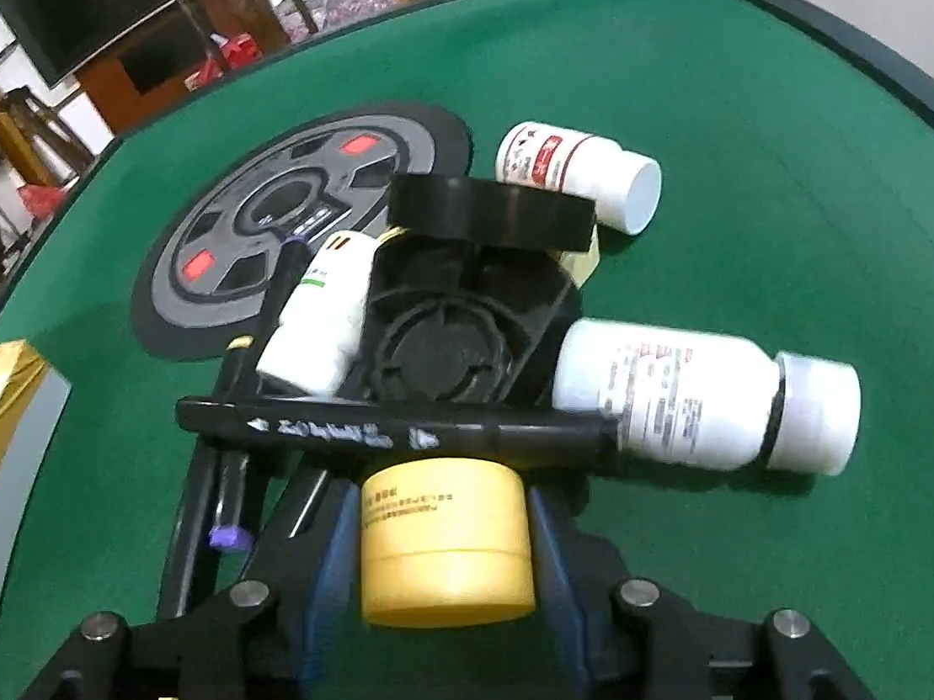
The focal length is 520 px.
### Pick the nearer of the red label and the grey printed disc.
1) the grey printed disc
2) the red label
2

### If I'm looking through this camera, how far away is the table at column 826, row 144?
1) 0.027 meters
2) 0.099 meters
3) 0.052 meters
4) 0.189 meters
4

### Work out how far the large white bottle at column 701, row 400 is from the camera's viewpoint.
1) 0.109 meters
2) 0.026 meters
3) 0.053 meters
1

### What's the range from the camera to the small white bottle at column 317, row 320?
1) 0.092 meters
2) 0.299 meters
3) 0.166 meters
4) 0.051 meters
3

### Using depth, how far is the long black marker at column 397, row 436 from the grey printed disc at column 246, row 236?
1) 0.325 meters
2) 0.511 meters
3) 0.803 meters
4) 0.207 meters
4

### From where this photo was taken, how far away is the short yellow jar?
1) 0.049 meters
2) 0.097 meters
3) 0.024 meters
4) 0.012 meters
2

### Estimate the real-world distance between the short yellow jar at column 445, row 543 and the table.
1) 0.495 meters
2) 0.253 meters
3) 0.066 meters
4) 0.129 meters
2

